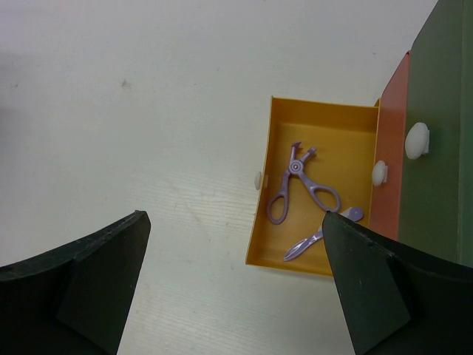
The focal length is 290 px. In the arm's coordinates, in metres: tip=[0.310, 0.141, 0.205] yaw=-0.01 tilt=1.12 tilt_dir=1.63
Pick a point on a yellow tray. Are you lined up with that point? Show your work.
Yellow tray: at (341, 129)
Going straight down, the gripper lands at: (261, 237)
Offset right in the image: about 0.101 m
Offset up in the image: about 0.128 m
Image right, in the arm's axes = (cos(yaw), sin(yaw)) = (cos(-0.01), sin(-0.01)) = (1.000, -0.010)
Image up, in the arm's axes = (-sin(yaw), cos(yaw)) = (0.010, 1.000)
Move = offset right * image right + offset up * image up = 0.101 * (1.000, -0.010) + 0.128 * (0.010, 1.000) = (0.102, 0.127) m
Goal = tip + move = (0.310, 0.141) + (0.102, 0.127) = (0.412, 0.268) m
Distance to move = sqrt(0.102^2 + 0.127^2) = 0.163 m
Lined up (within 0.02 m)? 0.163 >= 0.02, so no
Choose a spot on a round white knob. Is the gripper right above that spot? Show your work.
Round white knob: at (416, 144)
Going straight down, the gripper lands at: (261, 237)
Offset right in the image: about 0.101 m
Offset up in the image: about 0.040 m
Image right, in the arm's axes = (cos(yaw), sin(yaw)) = (cos(-0.01), sin(-0.01)) = (1.000, -0.010)
Image up, in the arm's axes = (-sin(yaw), cos(yaw)) = (0.010, 1.000)
Move = offset right * image right + offset up * image up = 0.101 * (1.000, -0.010) + 0.040 * (0.010, 1.000) = (0.101, 0.039) m
Goal = tip + move = (0.310, 0.141) + (0.101, 0.039) = (0.411, 0.180) m
Distance to move = sqrt(0.101^2 + 0.039^2) = 0.108 m
Lined up (within 0.02 m)? 0.108 >= 0.02, so no
